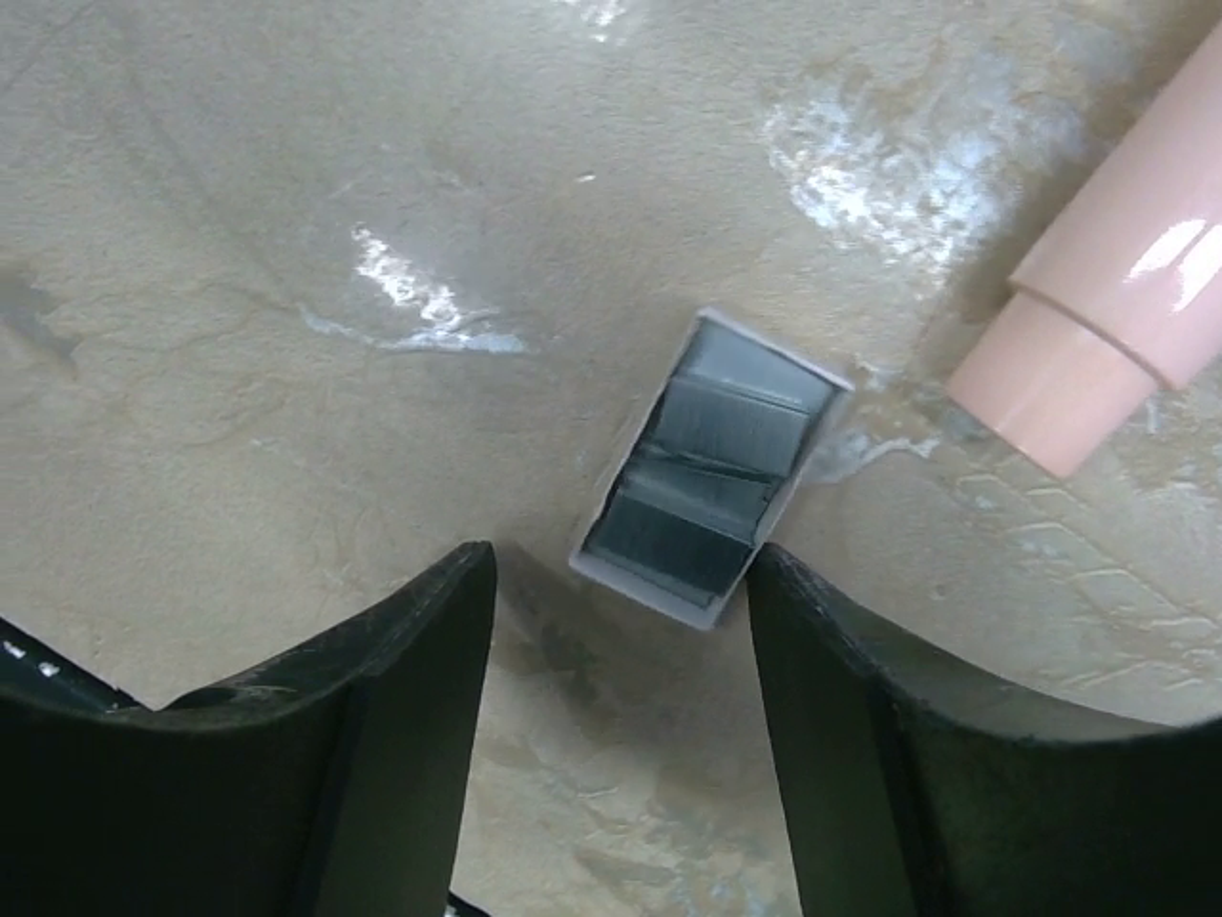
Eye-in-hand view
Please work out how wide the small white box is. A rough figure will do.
Something like 0.03 m.
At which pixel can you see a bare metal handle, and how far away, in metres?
I can't find the bare metal handle in this picture.
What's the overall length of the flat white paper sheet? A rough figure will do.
I don't see a flat white paper sheet.
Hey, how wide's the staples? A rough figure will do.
Close to 0.03 m.
